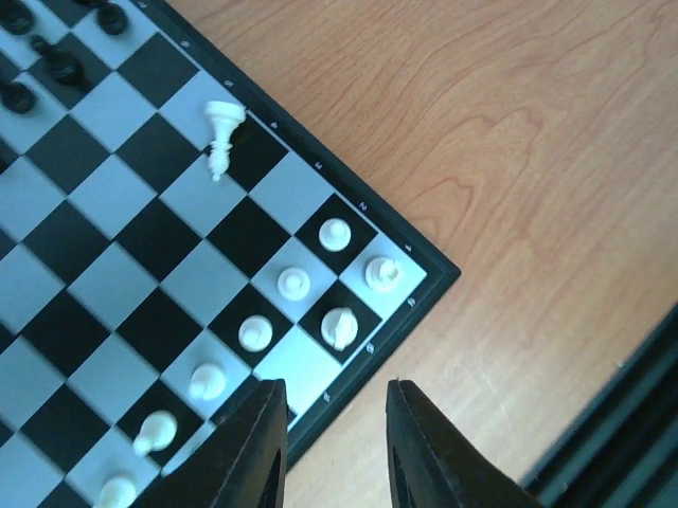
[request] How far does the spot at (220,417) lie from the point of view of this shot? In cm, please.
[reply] 20.0
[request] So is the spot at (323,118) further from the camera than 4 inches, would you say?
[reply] yes
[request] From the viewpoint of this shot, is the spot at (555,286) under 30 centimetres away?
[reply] yes
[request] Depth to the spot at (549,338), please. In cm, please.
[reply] 23.2
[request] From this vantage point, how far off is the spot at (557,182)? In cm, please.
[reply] 24.1
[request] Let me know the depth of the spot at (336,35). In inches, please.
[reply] 9.5
